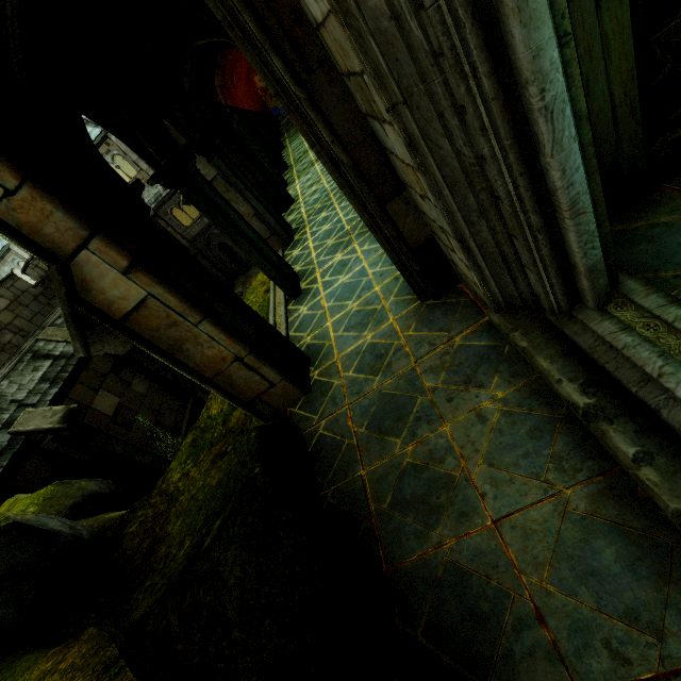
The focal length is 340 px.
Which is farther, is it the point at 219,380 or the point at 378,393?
the point at 219,380

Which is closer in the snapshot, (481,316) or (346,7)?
(346,7)

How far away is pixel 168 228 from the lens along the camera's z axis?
1136 inches

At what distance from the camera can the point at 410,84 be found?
2.11m

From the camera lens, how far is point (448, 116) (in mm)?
2156

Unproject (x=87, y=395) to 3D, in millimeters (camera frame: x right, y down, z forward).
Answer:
(-8721, 1891, 11750)

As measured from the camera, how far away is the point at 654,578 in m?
2.01

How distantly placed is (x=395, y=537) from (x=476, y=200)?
9.56ft

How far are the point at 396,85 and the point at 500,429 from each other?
2.78 meters

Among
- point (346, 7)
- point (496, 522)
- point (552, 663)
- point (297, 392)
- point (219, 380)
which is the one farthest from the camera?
point (297, 392)

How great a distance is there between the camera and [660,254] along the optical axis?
8.60 feet

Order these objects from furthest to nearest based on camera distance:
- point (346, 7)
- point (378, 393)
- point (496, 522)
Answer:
1. point (378, 393)
2. point (496, 522)
3. point (346, 7)

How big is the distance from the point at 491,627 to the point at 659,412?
1.79 metres

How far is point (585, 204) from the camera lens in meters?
2.03

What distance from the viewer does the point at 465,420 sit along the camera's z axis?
3307 mm

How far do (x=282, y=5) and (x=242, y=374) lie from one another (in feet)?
12.3

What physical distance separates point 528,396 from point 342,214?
685 cm

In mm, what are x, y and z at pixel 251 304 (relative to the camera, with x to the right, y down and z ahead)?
(-2459, -986, 9422)

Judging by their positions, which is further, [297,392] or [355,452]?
[297,392]

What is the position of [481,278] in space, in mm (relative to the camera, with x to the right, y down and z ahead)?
(1291, -570, 3117)

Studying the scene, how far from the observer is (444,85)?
202 centimetres

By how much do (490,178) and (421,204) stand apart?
44.6 inches

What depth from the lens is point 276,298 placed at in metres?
7.96
